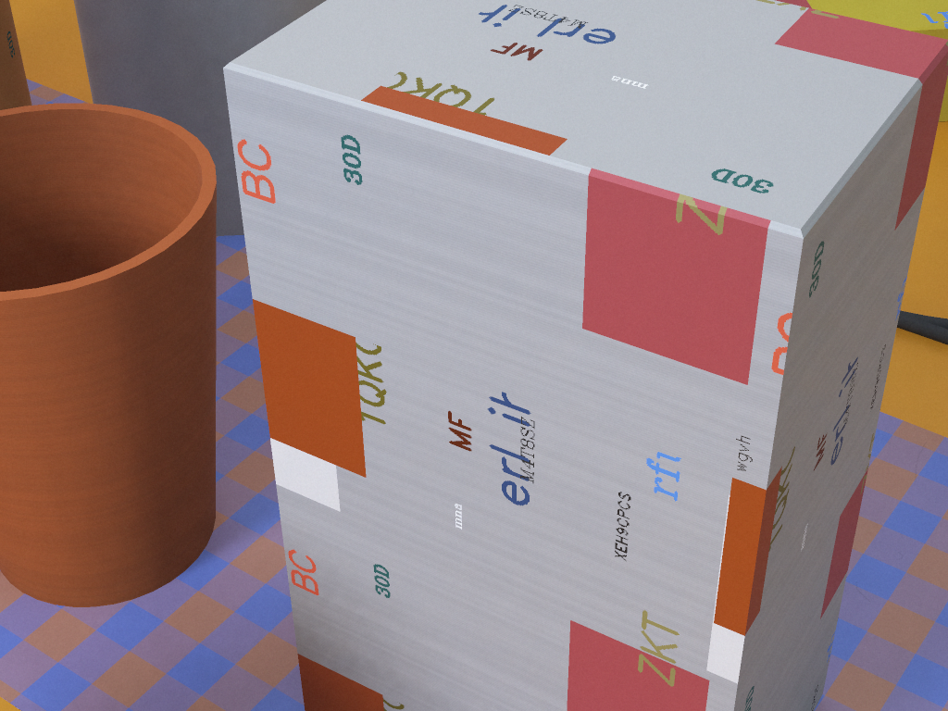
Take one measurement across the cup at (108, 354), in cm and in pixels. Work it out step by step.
Real span ≈ 11.9 cm
Edges: (108, 105), (108, 604)
Span in the image = 604 − 105 = 499 px
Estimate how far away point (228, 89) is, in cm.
23.7
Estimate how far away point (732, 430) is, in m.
0.219
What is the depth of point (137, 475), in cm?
33.6
